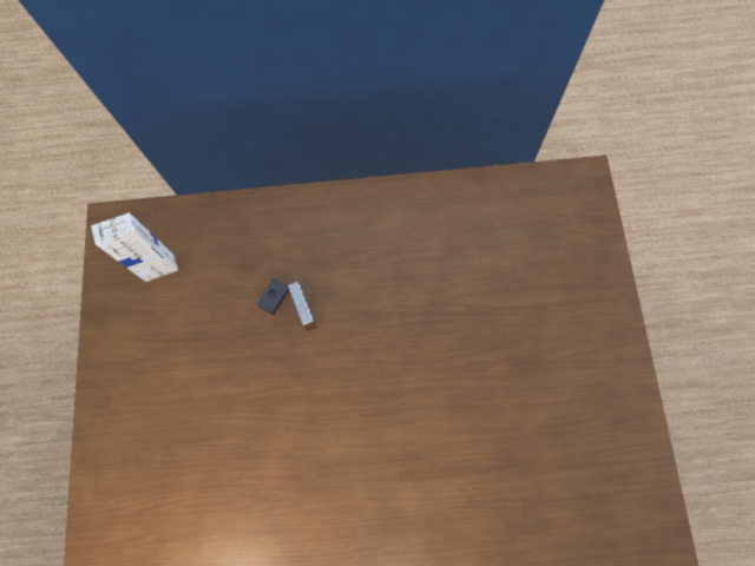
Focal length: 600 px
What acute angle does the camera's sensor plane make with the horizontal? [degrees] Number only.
17
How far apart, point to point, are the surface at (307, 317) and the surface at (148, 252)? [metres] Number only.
0.303
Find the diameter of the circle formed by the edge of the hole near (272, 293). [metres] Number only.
0.018
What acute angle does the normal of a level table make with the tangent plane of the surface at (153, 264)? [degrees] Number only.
0
